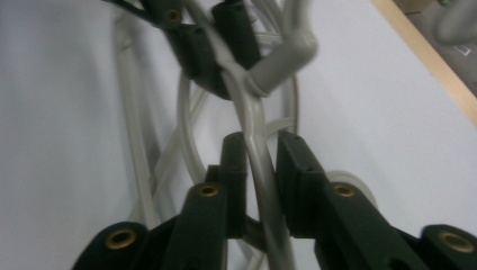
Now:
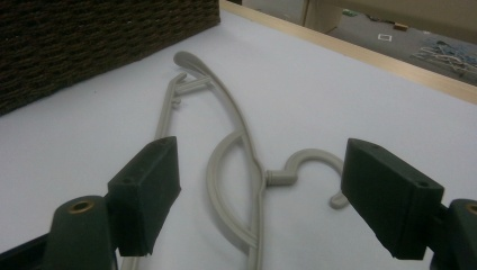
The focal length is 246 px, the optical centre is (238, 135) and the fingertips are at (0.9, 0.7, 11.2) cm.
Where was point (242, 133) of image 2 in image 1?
[290, 124]
